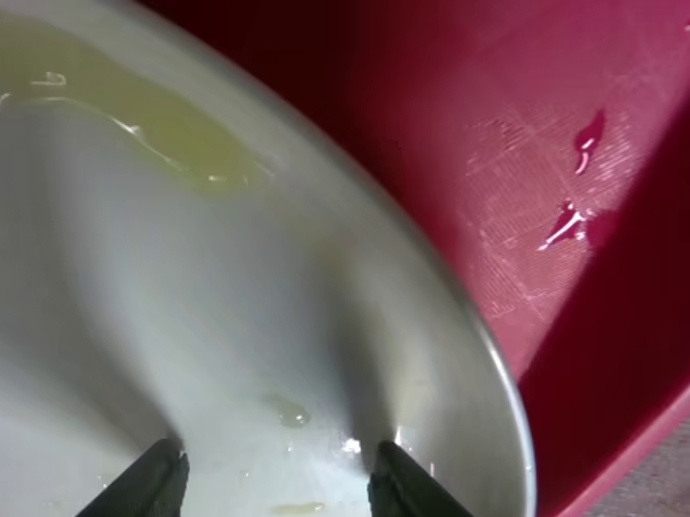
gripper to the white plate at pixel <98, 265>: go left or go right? left
